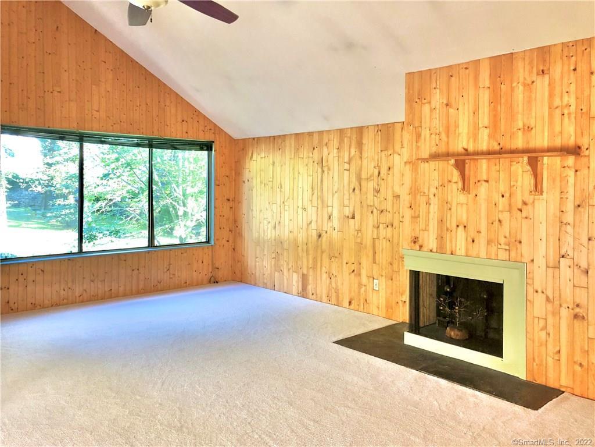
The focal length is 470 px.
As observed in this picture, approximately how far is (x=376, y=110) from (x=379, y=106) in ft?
0.26

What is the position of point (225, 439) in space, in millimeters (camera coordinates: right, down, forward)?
(-392, 1176, 2549)

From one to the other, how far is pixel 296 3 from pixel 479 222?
2.26m

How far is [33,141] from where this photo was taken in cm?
519

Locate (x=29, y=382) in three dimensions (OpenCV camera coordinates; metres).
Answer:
(-1.88, 1.11, 3.28)

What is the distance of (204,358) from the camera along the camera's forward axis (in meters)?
3.77

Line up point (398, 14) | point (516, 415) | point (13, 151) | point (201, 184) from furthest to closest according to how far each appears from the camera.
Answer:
point (201, 184) > point (13, 151) > point (398, 14) > point (516, 415)

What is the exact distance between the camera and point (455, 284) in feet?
12.9

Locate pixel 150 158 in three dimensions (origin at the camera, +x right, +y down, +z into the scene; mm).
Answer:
(-1938, -863, 6164)

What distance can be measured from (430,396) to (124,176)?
4540 mm

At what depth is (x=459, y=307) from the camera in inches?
153

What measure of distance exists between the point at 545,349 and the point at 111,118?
518cm

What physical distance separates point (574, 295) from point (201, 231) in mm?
4937

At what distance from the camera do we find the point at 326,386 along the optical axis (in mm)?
3264

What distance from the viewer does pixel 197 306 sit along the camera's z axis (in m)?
5.48

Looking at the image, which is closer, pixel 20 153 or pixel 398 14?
pixel 398 14

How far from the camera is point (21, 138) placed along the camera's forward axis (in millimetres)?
5098

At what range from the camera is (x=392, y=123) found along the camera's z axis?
4.95m

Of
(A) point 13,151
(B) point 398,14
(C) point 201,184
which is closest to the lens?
(B) point 398,14

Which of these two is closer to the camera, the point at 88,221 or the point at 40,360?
the point at 40,360

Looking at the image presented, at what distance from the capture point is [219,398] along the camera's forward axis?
3.05m

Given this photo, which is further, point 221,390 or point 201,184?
point 201,184

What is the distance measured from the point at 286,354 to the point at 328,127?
9.19 ft
